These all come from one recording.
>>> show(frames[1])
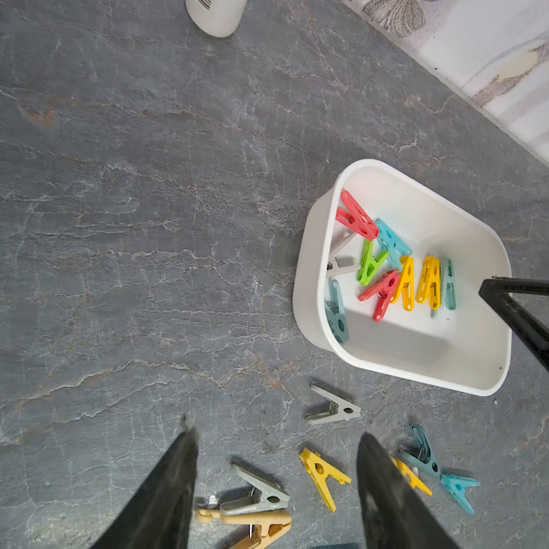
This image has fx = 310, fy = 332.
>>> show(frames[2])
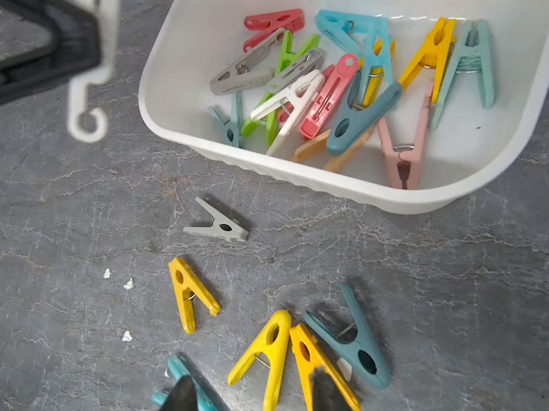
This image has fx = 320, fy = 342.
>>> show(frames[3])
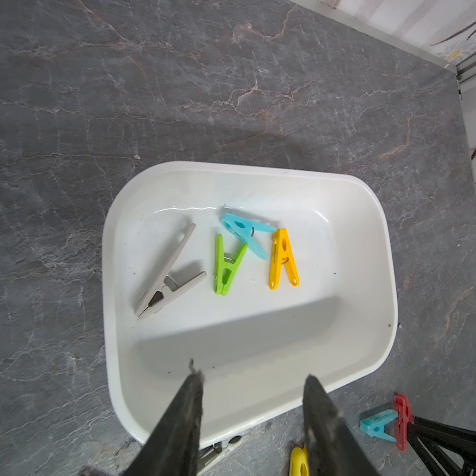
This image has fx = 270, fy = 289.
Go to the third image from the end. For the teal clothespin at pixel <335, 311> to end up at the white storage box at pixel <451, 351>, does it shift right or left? right
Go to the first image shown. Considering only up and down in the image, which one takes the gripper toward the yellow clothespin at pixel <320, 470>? down
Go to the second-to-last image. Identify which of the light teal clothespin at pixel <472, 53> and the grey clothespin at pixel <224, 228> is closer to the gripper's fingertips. the grey clothespin
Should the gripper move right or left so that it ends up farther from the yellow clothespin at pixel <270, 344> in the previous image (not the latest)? left
